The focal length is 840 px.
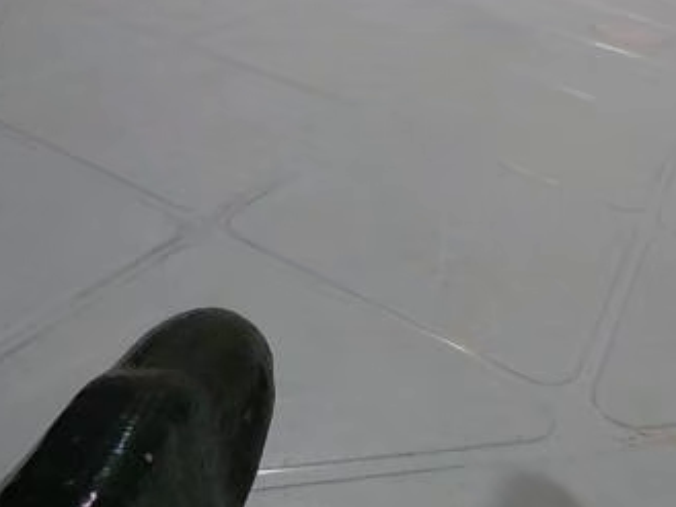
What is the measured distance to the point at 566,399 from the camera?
19.2 cm

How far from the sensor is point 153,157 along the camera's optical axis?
28.9cm

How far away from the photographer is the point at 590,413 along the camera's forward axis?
18.8 cm

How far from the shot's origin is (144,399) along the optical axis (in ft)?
0.253

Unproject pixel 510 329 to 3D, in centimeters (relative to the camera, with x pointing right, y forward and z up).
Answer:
(4.6, 21.6, -2.0)

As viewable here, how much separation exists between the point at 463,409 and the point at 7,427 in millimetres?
92

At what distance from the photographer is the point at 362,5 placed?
516 millimetres

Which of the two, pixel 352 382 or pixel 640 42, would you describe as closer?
pixel 352 382

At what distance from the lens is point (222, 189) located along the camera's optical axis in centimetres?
27.3

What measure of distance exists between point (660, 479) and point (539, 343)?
52 mm

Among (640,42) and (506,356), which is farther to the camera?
(640,42)

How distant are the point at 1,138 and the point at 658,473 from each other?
0.228 meters

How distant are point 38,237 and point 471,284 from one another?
0.383 feet

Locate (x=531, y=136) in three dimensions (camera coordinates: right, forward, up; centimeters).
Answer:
(8.2, 34.9, 5.0)

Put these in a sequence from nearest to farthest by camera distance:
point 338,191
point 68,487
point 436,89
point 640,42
point 68,487 → point 338,191 → point 436,89 → point 640,42

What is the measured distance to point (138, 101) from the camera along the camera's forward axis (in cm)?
33.5

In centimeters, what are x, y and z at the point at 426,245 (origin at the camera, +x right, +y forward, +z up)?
(2.7, 25.3, 0.2)

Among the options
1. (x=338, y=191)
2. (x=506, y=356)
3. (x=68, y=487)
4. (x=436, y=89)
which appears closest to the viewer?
(x=68, y=487)

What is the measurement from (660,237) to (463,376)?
11.7cm

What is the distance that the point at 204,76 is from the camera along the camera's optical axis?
36.8cm

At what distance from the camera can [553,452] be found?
0.572ft

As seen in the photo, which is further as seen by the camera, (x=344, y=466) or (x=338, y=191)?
(x=338, y=191)

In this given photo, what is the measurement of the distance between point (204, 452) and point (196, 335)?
0.065 feet
